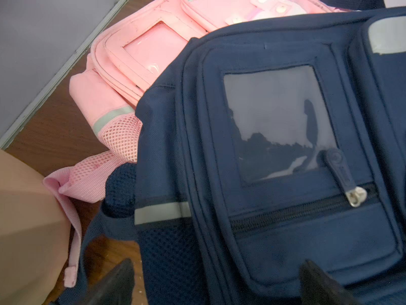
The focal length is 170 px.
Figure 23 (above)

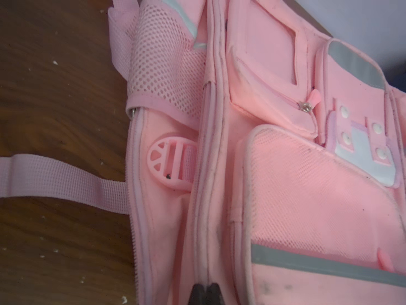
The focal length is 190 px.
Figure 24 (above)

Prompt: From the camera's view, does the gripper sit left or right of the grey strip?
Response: Left

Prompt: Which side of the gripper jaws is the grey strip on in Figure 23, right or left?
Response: Right

